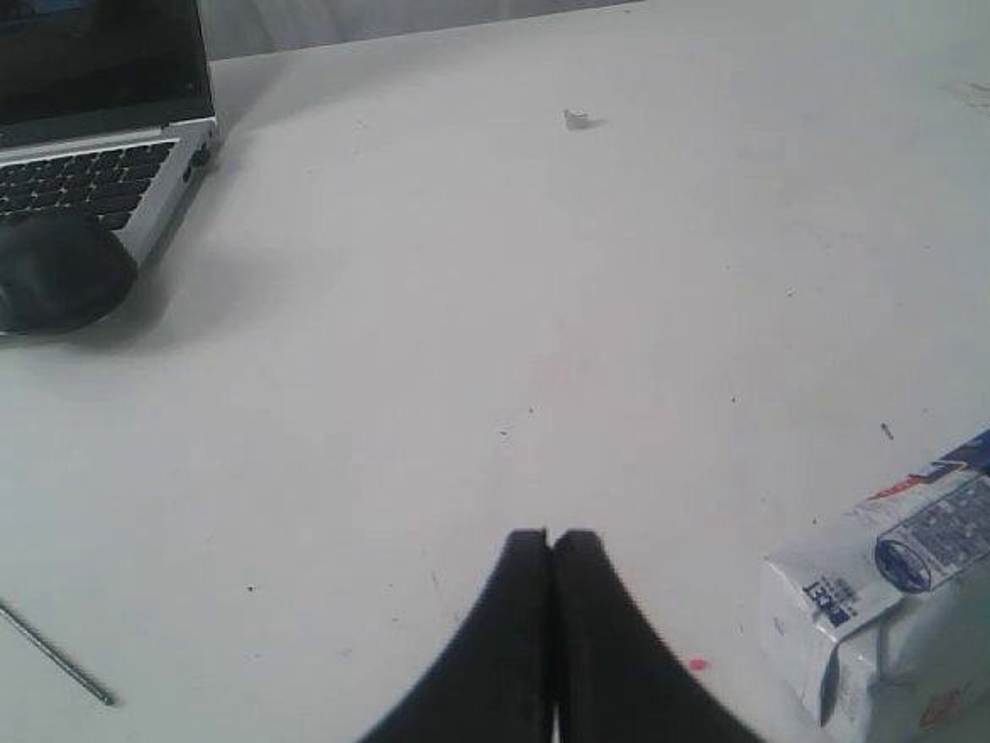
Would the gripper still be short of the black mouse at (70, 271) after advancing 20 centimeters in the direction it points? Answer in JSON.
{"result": true}
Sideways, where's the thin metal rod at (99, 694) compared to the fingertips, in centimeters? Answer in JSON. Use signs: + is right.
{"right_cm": -14.0}
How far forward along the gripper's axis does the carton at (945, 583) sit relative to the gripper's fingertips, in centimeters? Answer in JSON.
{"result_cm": 6.2}
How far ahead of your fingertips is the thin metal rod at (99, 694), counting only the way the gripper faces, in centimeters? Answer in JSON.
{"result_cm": 11.0}
